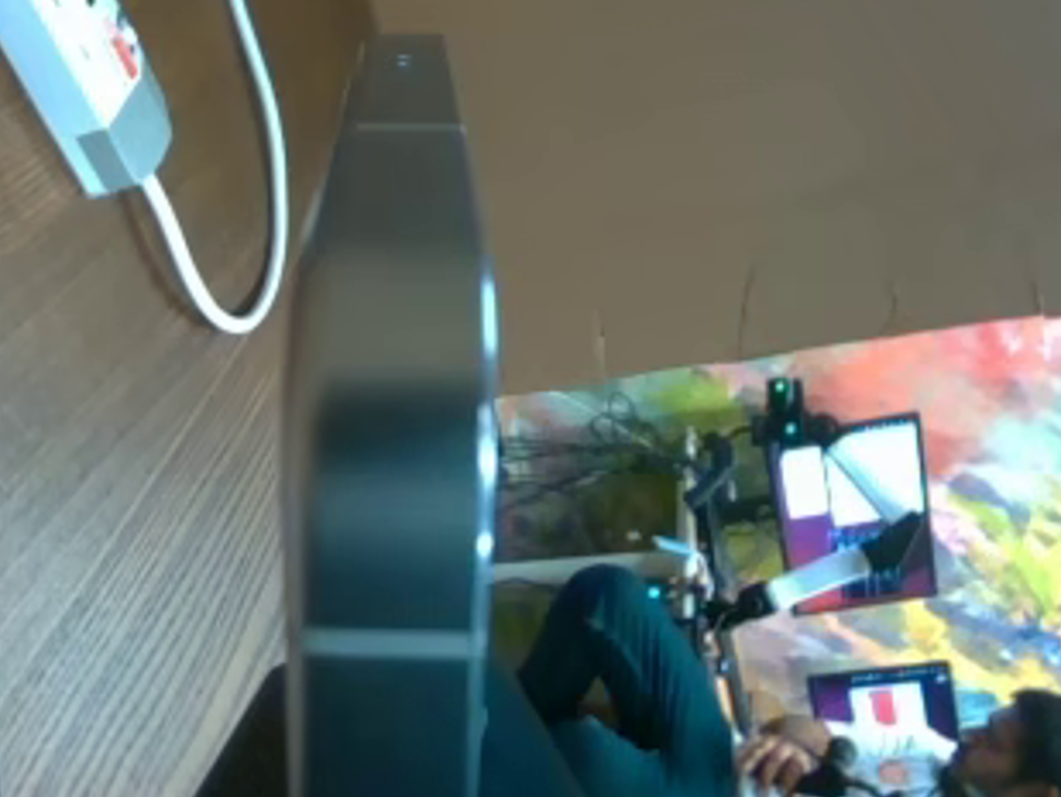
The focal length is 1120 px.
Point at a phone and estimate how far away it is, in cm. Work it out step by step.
Position in the image: (393, 462)
Edges: (293, 487), (492, 487)
Size in pixels = 492 - 293 = 199 px
Physical size ~ 1.0 cm
Depth = focal length * physical size / size in pixels = 1120 * 1.0 / 199 = 5.6 cm
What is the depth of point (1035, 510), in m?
2.655
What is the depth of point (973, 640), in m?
2.812
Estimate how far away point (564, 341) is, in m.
0.957
